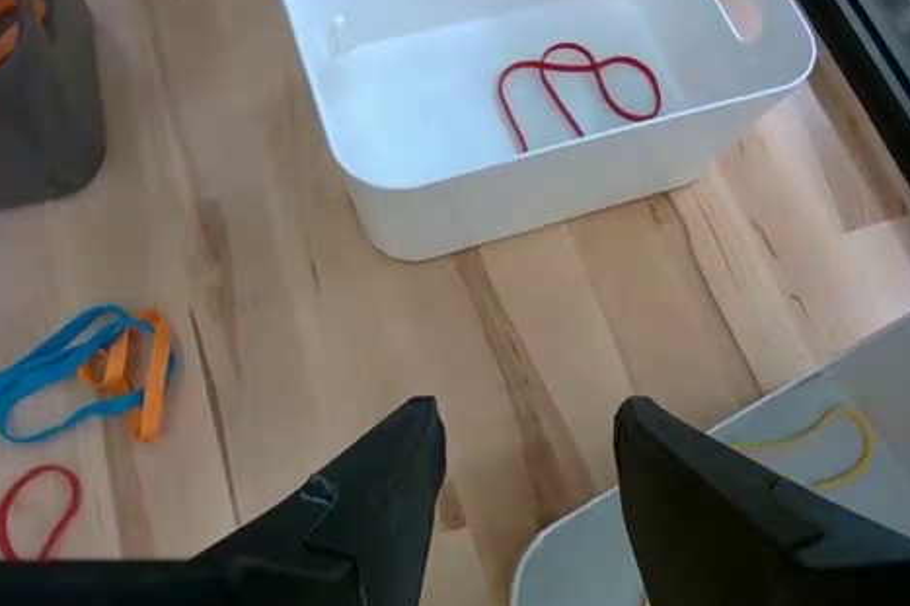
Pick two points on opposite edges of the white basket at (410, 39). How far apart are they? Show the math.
Physical size ~ 19.8 cm
Opposite edges: (320, 116), (758, 116)
Size in pixels = 758 - 320 = 438 px
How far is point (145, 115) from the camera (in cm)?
30.8
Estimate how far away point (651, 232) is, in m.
0.31
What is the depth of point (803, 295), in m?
0.31
